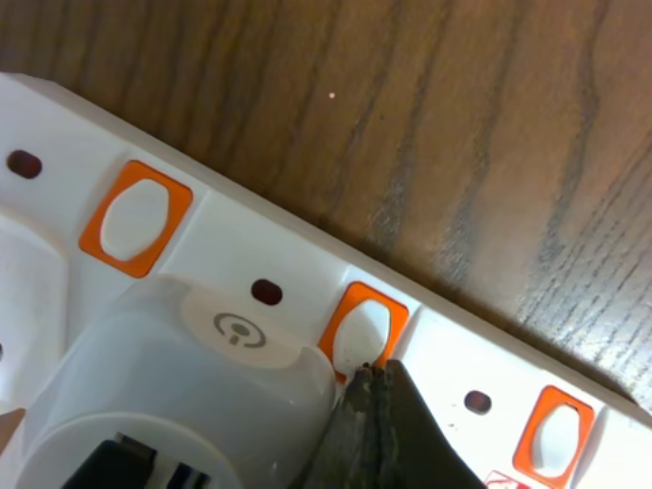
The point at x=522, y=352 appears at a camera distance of 11 centimeters.
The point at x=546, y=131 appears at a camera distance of 11 centimeters.
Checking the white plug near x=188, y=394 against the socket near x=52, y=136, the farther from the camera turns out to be the socket.
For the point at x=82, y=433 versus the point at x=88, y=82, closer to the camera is the point at x=82, y=433.
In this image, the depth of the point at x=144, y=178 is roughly 10 centimeters.
